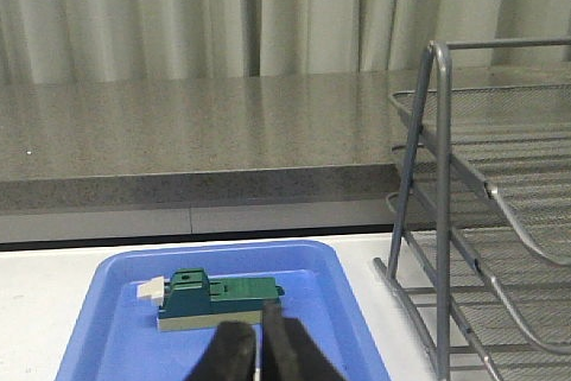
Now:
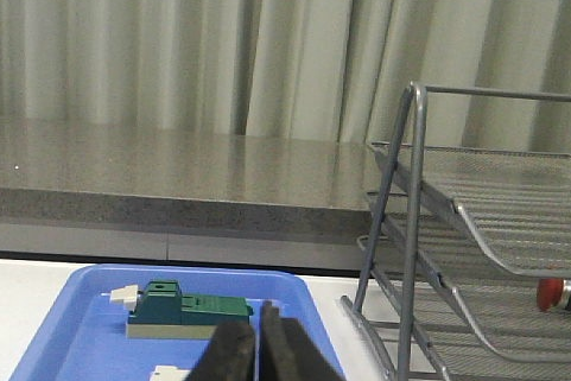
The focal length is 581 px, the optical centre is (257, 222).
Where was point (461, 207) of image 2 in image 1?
[495, 190]
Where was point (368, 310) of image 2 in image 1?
[403, 271]
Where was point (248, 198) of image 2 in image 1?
[268, 163]
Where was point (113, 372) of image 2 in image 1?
[149, 373]
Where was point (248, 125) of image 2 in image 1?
[262, 62]
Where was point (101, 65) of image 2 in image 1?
[101, 20]
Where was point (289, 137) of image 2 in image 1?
[306, 72]
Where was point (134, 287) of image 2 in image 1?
[160, 280]
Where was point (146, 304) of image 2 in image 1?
[174, 298]
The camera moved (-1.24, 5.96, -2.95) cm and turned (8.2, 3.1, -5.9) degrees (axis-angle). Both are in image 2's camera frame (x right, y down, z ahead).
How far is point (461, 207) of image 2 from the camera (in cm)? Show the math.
In image 1: (495, 190)
Lens distortion: small
With the camera's turn undone = (495, 190) rotated by (-8.2, -3.1, 5.9) degrees = (458, 296)
Disparity in y = 296 − 207 = 89 px
Pixels from centre = 296 − 222 = 74 px
Depth = (focal length × move down − pixels from centre × move ahead) / disparity = (581 × 5.96 − 74 × (-2.95)) / 89 = (3462.76 − (-218.3)) / 89 = 3681.06 / 89 = 41.4 cm
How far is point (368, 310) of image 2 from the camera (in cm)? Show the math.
In image 1: (403, 271)
Lens distortion: small
With the camera's turn undone = (403, 271) rotated by (-8.2, -3.1, 5.9) degrees = (363, 369)
Disparity in y = 369 − 310 = 59 px
Pixels from centre = 369 − 222 = 147 px
Depth = (focal length × move down − pixels from centre × move ahead) / disparity = (581 × 5.96 − 147 × (-2.95)) / 59 = (3462.76 − (-433.65)) / 59 = 3896.41 / 59 = 66.0 cm
